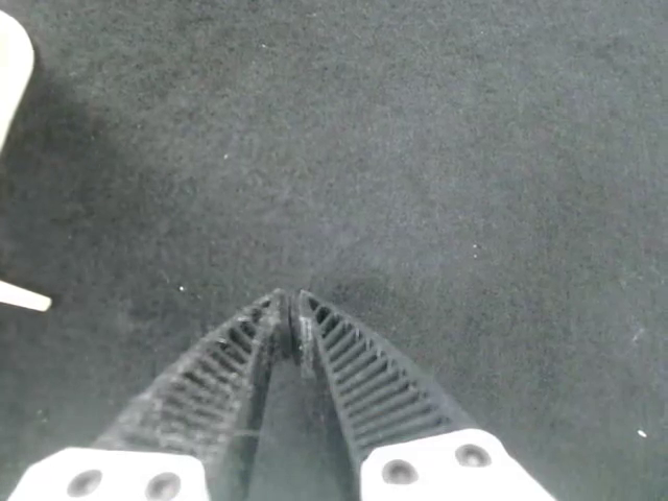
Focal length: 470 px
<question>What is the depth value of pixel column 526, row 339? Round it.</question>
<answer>0.15 meters</answer>
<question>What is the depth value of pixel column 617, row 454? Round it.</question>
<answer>0.15 meters</answer>
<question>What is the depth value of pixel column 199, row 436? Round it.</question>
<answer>0.08 meters</answer>
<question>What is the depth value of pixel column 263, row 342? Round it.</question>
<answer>0.11 meters</answer>
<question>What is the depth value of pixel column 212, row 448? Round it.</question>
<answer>0.08 meters</answer>
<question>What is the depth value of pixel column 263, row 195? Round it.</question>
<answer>0.15 meters</answer>
